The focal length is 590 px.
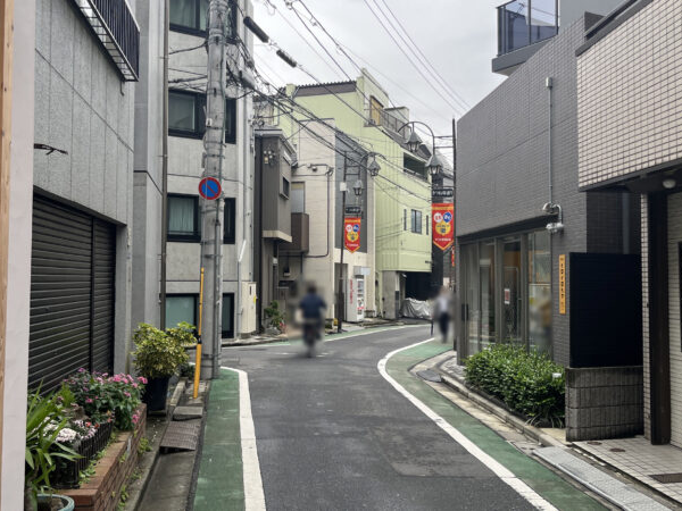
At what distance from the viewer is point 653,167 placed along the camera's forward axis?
7.68m

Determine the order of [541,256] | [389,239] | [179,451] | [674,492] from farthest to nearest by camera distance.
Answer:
[389,239], [541,256], [179,451], [674,492]

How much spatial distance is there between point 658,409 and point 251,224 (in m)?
21.8

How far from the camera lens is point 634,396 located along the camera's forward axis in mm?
9672

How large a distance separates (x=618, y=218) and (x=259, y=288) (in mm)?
21239

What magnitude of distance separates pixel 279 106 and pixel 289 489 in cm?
756

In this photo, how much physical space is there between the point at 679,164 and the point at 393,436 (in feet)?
19.4

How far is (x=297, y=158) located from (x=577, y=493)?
89.9 feet

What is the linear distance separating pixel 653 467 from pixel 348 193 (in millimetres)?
14141

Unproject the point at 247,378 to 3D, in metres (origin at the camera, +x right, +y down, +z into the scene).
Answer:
(-2.46, 3.22, 15.41)

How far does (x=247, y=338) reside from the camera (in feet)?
85.4

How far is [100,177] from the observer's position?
8710 millimetres

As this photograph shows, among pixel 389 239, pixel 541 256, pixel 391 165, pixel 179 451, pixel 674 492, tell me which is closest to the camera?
pixel 674 492

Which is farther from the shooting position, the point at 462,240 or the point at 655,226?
the point at 462,240

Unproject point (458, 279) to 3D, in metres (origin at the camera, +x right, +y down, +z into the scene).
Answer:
(3.37, 0.70, 17.08)

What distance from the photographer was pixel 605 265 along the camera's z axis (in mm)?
10126

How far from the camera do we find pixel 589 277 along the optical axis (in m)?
10.1

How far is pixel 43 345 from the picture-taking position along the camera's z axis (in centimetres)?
664

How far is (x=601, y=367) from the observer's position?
31.6ft

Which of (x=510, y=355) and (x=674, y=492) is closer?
(x=674, y=492)

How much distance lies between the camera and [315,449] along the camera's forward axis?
913cm

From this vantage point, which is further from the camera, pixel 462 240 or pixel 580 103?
pixel 462 240

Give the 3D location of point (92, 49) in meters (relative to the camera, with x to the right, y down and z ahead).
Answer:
(-3.49, -2.90, 8.22)
